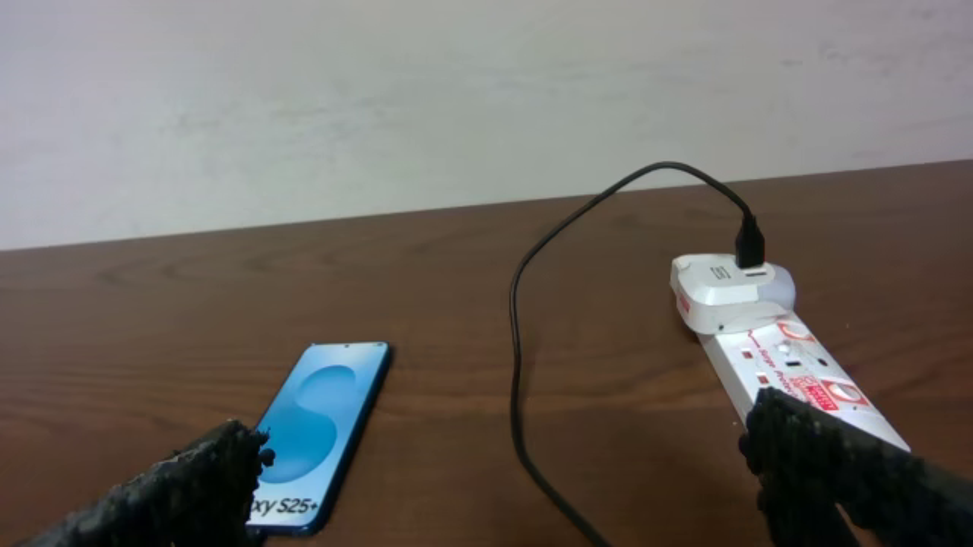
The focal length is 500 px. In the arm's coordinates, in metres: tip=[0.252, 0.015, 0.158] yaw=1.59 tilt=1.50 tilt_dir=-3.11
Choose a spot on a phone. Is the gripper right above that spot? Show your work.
Phone: at (315, 417)
Where the gripper would land: below the image
Gap right in the image ≈ -0.131 m
Gap up in the image ≈ 0.175 m
Image right, in the arm's axes = (cos(yaw), sin(yaw)) = (cos(1.59), sin(1.59)) = (-0.019, 1.000)
Image up, in the arm's axes = (-sin(yaw), cos(yaw)) = (-1.000, -0.019)
Move = gap right · image right + gap up · image up = -0.131 · (-0.019, 1.000) + 0.175 · (-1.000, -0.019) = (-0.173, -0.134) m
Target = tip + move = (0.252, 0.015) + (-0.173, -0.134) = (0.079, -0.119) m
Distance to move = √((-0.173)² + (-0.134)²) = 0.219 m
Lined up (within 0.02 m)? 0.219 ≥ 0.02, so no
